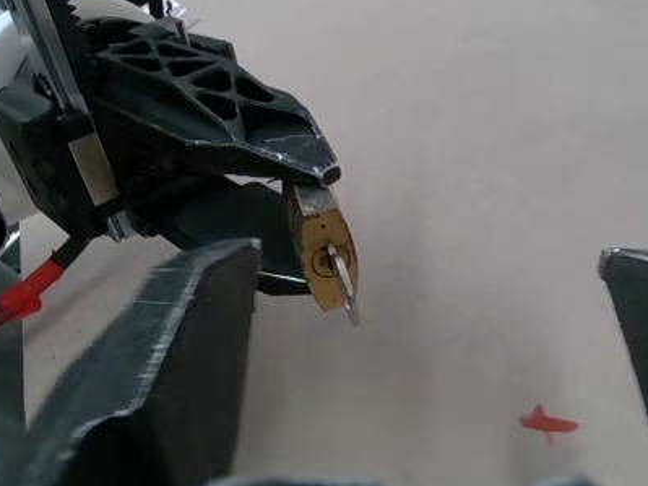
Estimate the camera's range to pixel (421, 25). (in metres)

0.357 m

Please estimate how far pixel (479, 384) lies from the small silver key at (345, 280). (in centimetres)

8.1 cm

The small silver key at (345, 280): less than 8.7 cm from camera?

nope

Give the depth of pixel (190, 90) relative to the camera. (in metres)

0.144 m

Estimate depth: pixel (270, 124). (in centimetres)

14.0 cm

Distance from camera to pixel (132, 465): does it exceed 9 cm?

nope

